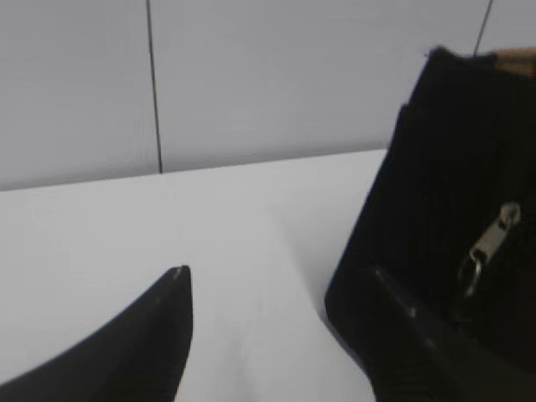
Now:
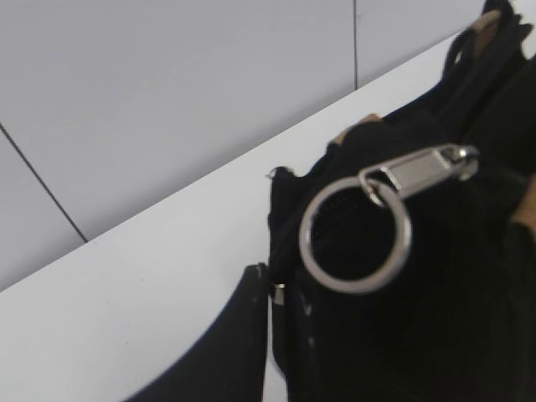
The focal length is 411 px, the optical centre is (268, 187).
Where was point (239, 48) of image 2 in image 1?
[374, 52]
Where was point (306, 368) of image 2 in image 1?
on the gripper
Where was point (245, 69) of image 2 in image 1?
[371, 76]
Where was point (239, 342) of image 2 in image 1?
on the gripper
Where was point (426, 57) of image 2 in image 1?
out of view
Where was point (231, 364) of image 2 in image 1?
on the gripper
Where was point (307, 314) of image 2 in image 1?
on the gripper
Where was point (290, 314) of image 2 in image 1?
on the gripper
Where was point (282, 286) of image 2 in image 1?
on the gripper
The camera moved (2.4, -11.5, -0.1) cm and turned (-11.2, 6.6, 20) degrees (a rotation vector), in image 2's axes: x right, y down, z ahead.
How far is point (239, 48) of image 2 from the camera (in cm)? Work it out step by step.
Match in image 1: (374, 52)
Lens distortion: small
Without the rotation = (374, 52) rotated by (11.2, -6.6, -20) degrees = (262, -63)
Shift in y = -63 - 48 = -111 px
Pixels from centre = -63 - 187 = -250 px
Depth = (focal length · move down - pixels from centre · move ahead) / shift = (411 · (-11.5) - (-250) · (-0.1)) / (-111) = (-4726.5 - 25) / (-111) = -4751.5 / (-111) = 42.8 cm
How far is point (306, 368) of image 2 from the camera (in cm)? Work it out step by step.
Match in image 1: it moves with the camera, so can't triangulate
Depth ≈ 7.1 cm
